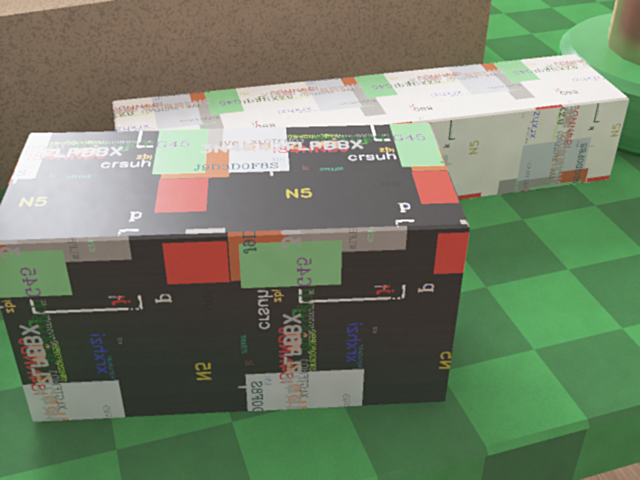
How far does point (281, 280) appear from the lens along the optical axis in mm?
226

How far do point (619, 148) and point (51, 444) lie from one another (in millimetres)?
279

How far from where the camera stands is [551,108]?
1.106 feet

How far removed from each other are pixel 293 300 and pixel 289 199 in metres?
0.028

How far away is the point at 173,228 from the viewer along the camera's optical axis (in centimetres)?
21.8

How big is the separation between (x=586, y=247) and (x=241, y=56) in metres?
0.170

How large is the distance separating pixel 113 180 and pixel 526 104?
180mm

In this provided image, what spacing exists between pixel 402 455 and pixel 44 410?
0.354 ft

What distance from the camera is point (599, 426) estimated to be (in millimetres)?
257

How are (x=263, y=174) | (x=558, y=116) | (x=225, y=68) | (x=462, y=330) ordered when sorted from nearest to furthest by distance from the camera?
(x=263, y=174) → (x=462, y=330) → (x=558, y=116) → (x=225, y=68)

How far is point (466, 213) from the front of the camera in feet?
1.135

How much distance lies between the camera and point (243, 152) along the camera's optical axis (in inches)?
9.83

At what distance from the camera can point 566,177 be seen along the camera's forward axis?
36.1 centimetres

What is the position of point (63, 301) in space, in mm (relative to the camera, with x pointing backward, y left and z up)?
(-225, 70, -17)

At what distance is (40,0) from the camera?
53.2 centimetres

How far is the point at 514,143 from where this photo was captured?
0.343m

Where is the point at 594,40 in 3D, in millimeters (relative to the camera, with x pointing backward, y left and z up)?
(-407, -135, 98)

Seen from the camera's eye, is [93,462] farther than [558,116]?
No

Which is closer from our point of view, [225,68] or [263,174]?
[263,174]

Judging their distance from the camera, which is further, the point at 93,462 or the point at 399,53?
the point at 399,53

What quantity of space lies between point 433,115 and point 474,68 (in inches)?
1.98

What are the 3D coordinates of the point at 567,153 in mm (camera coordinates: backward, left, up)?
(-353, -105, 37)

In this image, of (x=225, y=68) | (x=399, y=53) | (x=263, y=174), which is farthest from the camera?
(x=399, y=53)
